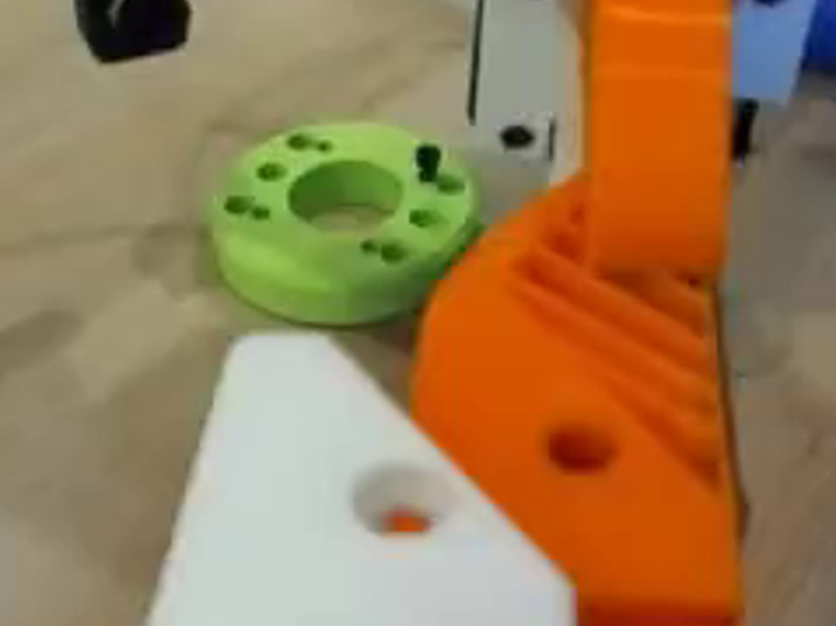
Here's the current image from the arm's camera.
Determine the physical width of the round green disc. Give it in inches.
3.4 inches

distance camera the round green disc
Give it in inches.
17.5 inches

